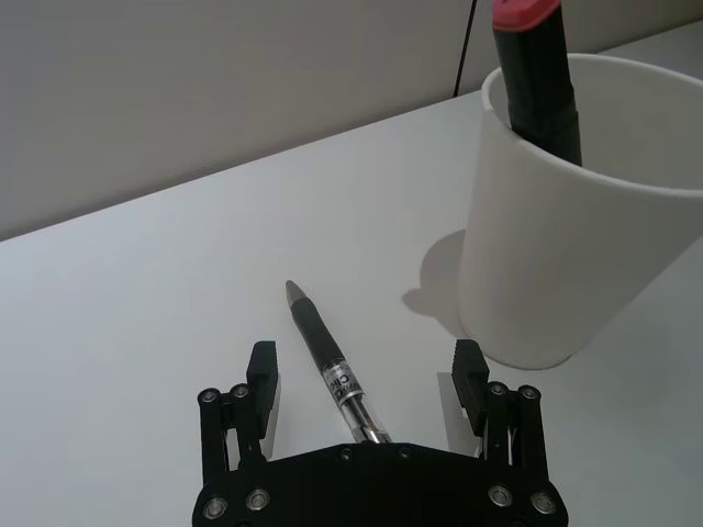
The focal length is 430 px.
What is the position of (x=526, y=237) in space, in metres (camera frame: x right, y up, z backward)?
(0.058, 0.009, -0.141)

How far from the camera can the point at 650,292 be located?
232 mm

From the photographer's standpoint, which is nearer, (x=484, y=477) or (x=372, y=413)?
(x=484, y=477)

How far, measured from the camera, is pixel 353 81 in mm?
319

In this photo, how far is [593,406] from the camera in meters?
0.19

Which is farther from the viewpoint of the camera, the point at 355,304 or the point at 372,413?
the point at 355,304

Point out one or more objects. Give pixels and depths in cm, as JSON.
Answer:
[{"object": "cup", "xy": [572, 265], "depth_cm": 13.9}, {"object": "pen", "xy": [327, 356], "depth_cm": 19.1}]

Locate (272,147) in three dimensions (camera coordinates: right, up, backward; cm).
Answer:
(-5.7, 8.7, -31.7)

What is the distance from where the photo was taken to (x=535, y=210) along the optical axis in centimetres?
13.0

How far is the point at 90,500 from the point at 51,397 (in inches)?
2.06

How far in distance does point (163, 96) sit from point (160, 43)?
0.096ft

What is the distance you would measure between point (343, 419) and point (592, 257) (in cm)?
11.4

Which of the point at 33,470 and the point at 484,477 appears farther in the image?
the point at 33,470

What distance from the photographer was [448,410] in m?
0.19

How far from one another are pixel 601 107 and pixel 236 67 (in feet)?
0.66

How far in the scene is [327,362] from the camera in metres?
0.19

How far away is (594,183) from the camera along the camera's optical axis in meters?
0.11

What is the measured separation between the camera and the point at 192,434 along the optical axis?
17.6 centimetres
